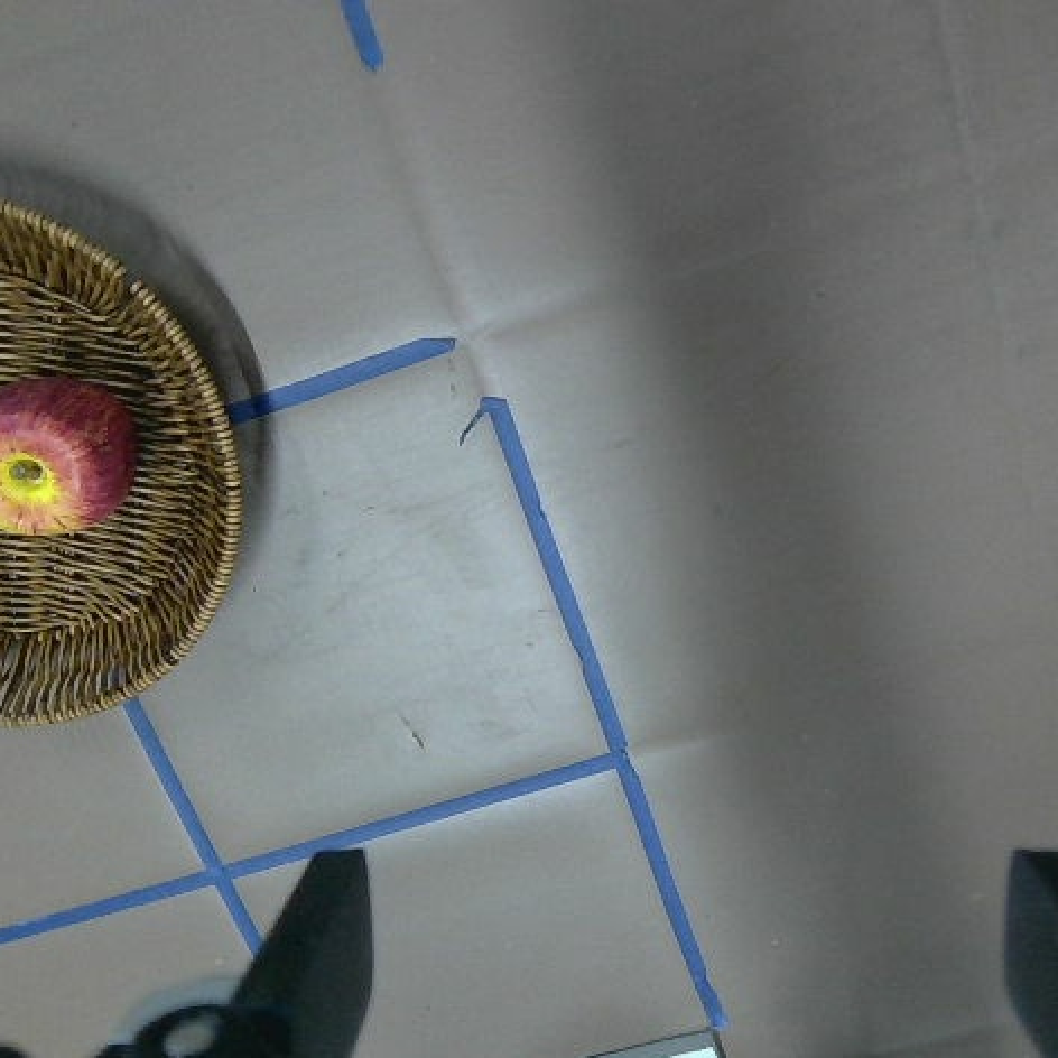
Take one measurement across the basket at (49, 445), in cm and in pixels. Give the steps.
Real size ≈ 24.0 cm
Edges: (49, 220), (49, 722)
Size in the image = 722 − 220 = 502 px
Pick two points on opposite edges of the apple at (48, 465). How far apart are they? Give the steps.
Real size ≈ 6.7 cm
Edges: (48, 377), (48, 534)
Size in the image = 534 − 377 = 157 px
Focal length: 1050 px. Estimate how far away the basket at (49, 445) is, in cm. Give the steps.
Depth = focal length × real size / size in the image = 1050 × 24.0 / 502 = 50.2 cm
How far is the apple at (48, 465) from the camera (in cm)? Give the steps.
Depth = focal length × real size / size in the image = 1050 × 6.7 / 157 = 44.8 cm
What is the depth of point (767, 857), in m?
0.587
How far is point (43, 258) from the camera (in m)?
0.461
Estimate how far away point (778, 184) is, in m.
0.469
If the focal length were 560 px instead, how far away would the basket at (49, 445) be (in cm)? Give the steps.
Depth = focal length × real size / size in the image = 560 × 24.0 / 502 = 26.8 cm
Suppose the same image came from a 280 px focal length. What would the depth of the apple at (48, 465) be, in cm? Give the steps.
Depth = focal length × real size / size in the image = 280 × 6.7 / 157 = 11.9 cm
